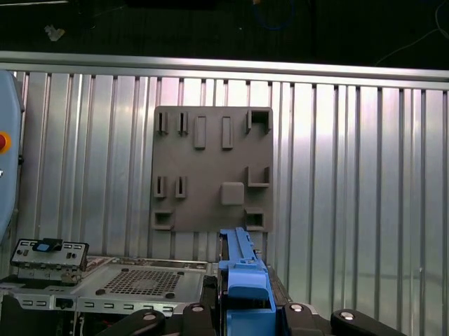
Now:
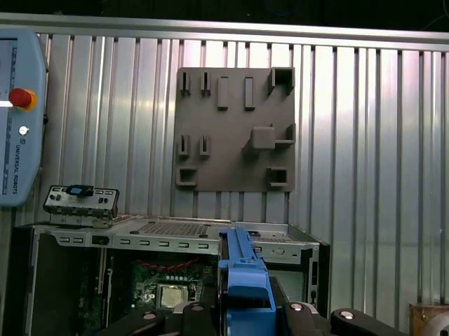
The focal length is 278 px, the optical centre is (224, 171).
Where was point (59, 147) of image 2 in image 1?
[36, 186]
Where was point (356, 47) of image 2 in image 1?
[335, 84]
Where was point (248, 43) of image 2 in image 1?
[226, 80]
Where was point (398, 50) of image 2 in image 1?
[378, 87]
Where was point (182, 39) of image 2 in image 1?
[159, 76]
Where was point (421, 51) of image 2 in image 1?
[401, 88]
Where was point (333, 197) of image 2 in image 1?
[312, 236]
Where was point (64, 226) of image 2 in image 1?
[31, 284]
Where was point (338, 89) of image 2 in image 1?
[317, 126]
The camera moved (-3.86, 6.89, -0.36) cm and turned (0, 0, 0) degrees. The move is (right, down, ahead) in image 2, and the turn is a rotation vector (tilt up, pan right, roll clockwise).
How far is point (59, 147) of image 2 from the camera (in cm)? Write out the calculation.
Match in image 1: (36, 186)
Lens distortion: small
Without the rotation = (36, 186) rotated by (0, 0, 0) degrees = (36, 186)
Shift in y = 186 - 147 = 39 px
Pixels from centre = 186 - 171 = 15 px
Depth = (focal length · move down - pixels from centre · move ahead) / shift = (278 · 6.89 - 15 · (-0.36)) / 39 = (1915.42 - (-5.4)) / 39 = 1920.82 / 39 = 49.3 cm
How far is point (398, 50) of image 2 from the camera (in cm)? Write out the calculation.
Match in image 1: (378, 87)
Lens distortion: small
Without the rotation = (378, 87) rotated by (0, 0, 0) degrees = (378, 87)
Shift in y = 87 - 50 = 37 px
Pixels from centre = 87 - 171 = -84 px
Depth = (focal length · move down - pixels from centre · move ahead) / shift = (278 · 6.89 - (-84) · (-0.36)) / 37 = (1915.42 - 30.24) / 37 = 1885.18 / 37 = 51.0 cm
